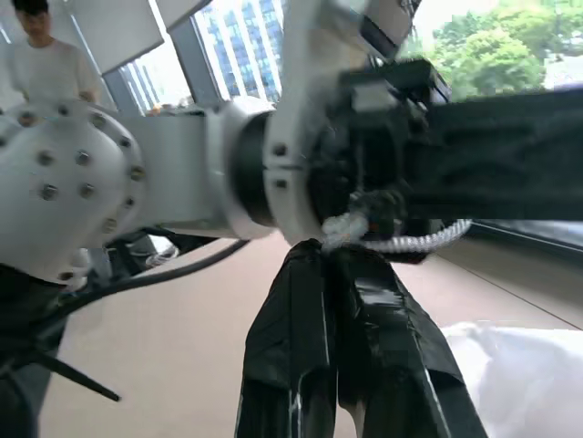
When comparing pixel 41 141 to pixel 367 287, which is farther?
pixel 41 141

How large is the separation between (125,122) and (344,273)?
0.342 ft

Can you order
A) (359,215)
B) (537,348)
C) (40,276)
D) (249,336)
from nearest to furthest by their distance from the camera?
(249,336) → (359,215) → (40,276) → (537,348)

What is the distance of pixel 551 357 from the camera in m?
0.213

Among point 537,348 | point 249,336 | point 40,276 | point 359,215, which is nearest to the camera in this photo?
point 249,336

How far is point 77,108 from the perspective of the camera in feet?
0.400

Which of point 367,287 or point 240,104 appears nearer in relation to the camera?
point 367,287

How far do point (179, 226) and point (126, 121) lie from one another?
4.4 cm

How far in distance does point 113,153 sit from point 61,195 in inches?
0.87

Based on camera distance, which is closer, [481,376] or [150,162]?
[150,162]

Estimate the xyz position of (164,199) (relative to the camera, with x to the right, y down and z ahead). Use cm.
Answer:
(-4.5, -0.8, 13.9)

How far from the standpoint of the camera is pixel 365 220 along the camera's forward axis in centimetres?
8.9

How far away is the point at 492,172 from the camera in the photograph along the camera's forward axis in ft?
0.254

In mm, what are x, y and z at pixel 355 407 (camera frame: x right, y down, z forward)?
(13, 33, 63)

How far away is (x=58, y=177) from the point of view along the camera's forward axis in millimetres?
117

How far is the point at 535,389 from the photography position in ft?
0.669

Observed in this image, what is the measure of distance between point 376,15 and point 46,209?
122mm

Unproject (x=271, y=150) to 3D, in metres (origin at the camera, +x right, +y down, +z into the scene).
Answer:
(-0.003, -0.023, 0.119)

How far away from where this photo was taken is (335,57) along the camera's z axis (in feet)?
0.358

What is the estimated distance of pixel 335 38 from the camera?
0.107 metres

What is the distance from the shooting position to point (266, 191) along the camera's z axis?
12.6 centimetres

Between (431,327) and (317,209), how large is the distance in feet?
0.198

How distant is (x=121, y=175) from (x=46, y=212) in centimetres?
2.7
